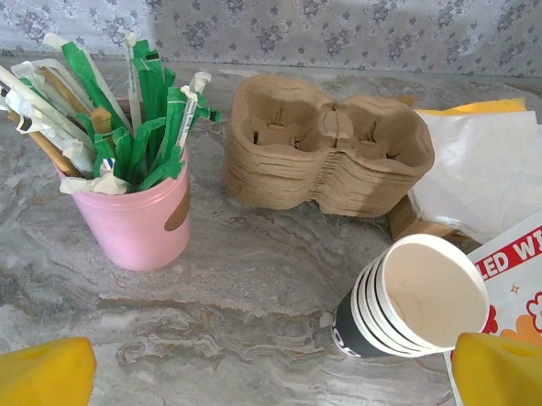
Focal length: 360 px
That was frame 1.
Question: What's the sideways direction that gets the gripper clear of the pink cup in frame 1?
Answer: right

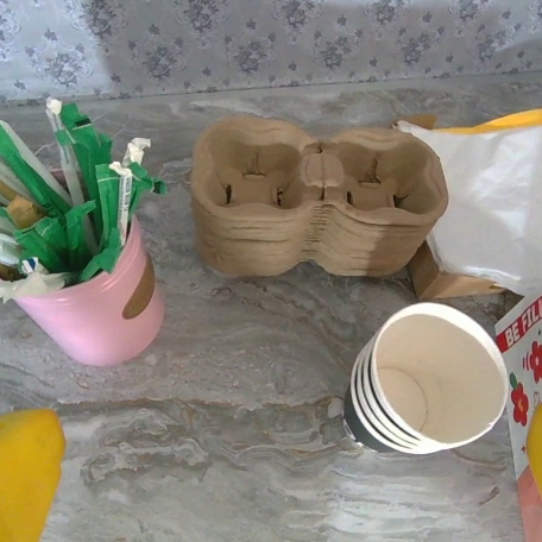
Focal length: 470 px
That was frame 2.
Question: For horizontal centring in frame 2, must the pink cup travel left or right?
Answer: right

